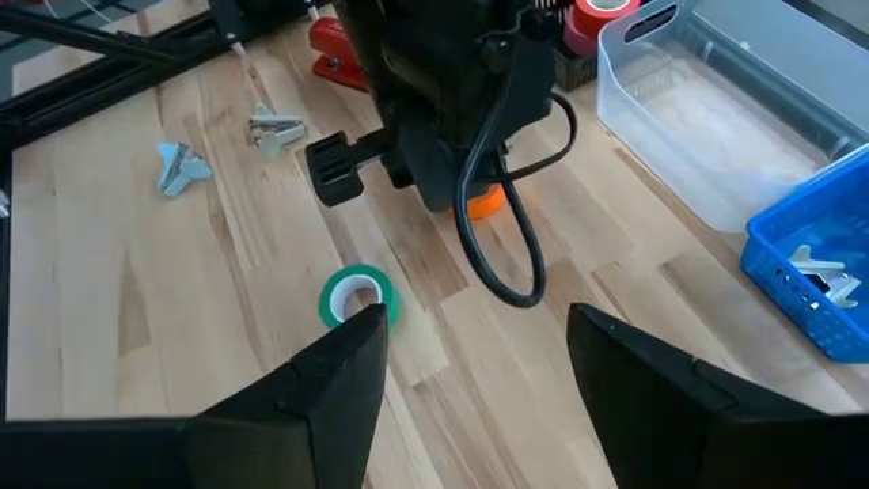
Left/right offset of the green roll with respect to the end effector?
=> 8.1 centimeters left
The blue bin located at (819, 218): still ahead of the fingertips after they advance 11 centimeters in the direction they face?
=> yes
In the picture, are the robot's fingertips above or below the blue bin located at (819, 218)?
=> below
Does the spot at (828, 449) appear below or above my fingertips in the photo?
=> below
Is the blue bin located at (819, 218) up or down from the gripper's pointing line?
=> down
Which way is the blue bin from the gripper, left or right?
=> right
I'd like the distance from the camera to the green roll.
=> 36.2 centimeters
